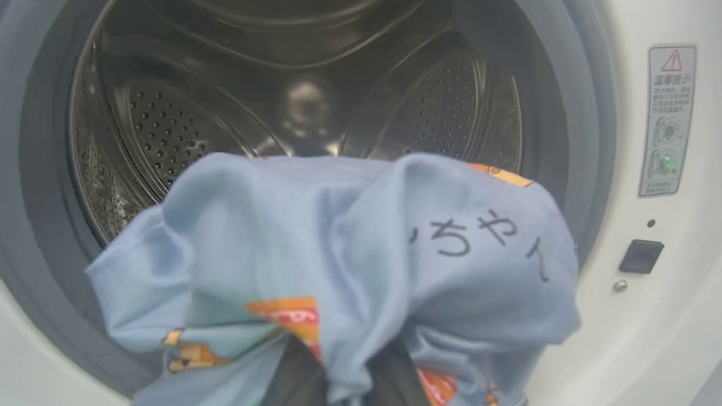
Q: Quick sanity check: the grey-blue gasket near column 2, row 177 more than 20in out from the camera?
1. Yes
2. No
A: 2
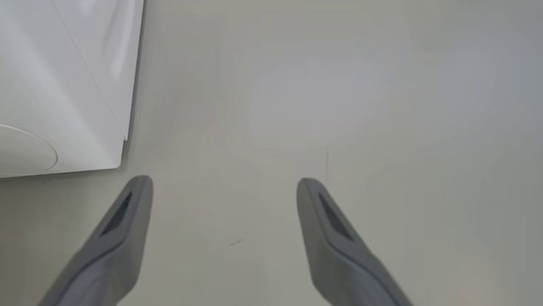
Q: Quick sanity check: pixel column 58, row 112 more than 9in out from the camera?
1. Yes
2. No
A: 1
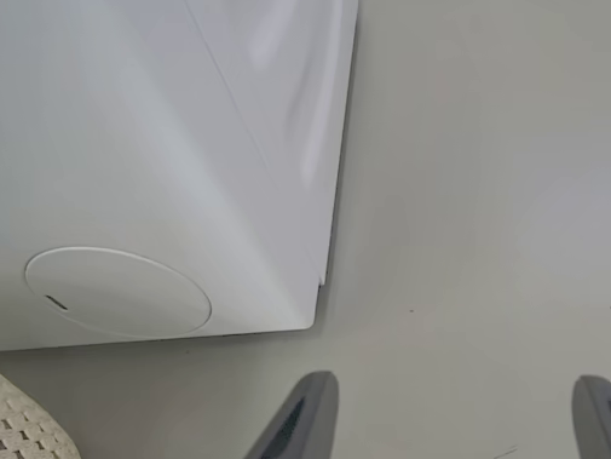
Q: Quick sanity check: the washing machine near column 23, row 76 more than 8in out from the camera?
1. No
2. Yes
A: 2
